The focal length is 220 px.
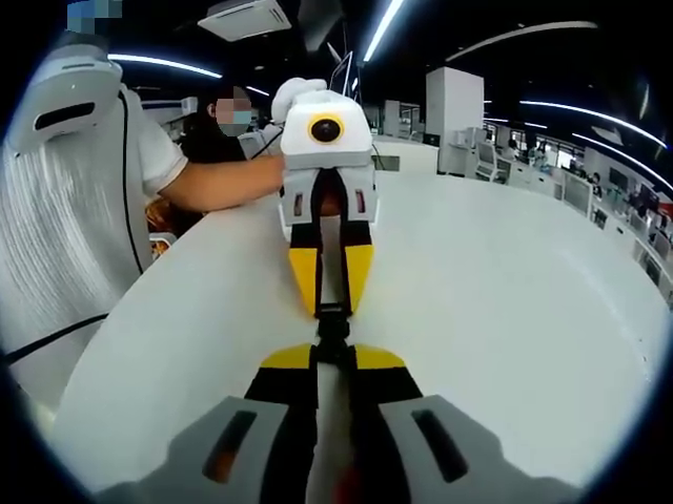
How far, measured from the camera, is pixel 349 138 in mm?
150

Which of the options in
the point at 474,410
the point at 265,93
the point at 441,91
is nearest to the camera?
the point at 474,410

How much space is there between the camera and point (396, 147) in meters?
1.82

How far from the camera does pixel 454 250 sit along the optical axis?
23.4 centimetres

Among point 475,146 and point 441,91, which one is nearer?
point 475,146

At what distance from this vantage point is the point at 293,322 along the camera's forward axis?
15.4 centimetres

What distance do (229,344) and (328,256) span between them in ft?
0.43

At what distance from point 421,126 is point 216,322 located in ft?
19.06

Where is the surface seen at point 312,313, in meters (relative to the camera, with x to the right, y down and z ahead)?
(-0.017, 0.047, 0.154)

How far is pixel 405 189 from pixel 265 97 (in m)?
5.84

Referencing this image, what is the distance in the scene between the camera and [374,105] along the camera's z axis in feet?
14.92

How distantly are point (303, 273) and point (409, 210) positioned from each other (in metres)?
0.24

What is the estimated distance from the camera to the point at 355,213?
0.18 meters

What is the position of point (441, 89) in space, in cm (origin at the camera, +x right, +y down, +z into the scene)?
(209.5, -318.6, 322.0)

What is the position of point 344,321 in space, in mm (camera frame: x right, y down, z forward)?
(5, 51, 148)

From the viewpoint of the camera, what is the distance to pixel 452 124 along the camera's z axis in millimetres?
3377

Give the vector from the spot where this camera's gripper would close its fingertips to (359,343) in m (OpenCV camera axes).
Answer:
(0.004, 0.008, 0.010)

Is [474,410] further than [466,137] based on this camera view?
No

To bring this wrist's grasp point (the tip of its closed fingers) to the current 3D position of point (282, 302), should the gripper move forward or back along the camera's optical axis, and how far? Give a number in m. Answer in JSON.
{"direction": "forward", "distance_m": 0.044}

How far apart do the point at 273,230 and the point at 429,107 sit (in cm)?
524.9

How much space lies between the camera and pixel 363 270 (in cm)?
16.5

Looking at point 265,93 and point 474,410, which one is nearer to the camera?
point 474,410

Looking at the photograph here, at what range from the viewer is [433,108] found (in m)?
3.72

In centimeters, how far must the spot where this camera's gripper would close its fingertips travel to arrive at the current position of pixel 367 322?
2.8

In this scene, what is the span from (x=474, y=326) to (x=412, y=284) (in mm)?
68

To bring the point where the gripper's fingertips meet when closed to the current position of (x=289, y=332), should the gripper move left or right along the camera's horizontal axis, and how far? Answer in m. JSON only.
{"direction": "left", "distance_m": 0.044}

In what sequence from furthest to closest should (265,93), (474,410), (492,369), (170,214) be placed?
(265,93), (170,214), (492,369), (474,410)
